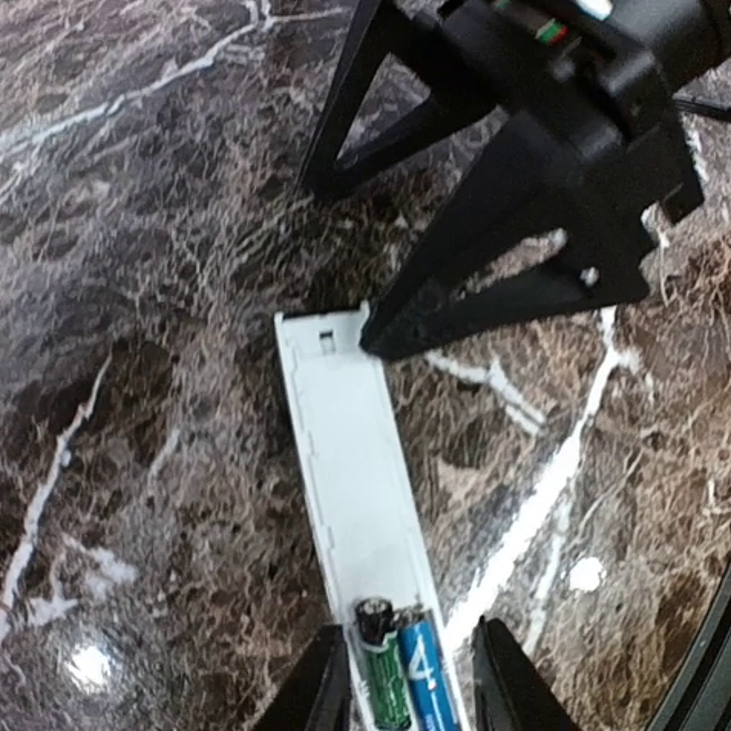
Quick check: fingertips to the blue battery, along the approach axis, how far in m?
Approximately 0.029 m
